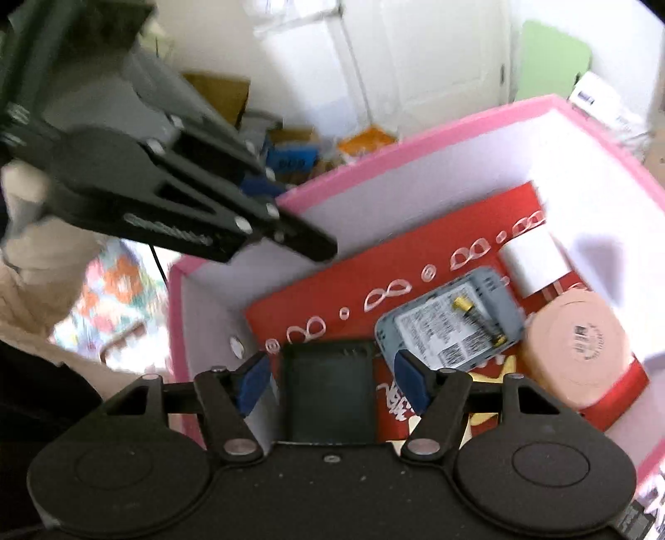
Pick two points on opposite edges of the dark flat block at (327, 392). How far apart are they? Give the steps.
Real span ~ 6.2 cm
Edge pixels: (279, 392), (377, 392)
Span in the image = 377 - 279 = 98 px
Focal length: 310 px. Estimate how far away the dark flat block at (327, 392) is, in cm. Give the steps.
Distance from the camera = focal length * real span / span in the image = 310 * 6.2 / 98 = 19.6 cm
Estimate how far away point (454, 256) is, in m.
0.202
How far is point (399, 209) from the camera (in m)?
0.191
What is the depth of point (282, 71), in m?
0.898
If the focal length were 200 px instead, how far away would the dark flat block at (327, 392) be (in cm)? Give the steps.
Distance from the camera = focal length * real span / span in the image = 200 * 6.2 / 98 = 12.7 cm
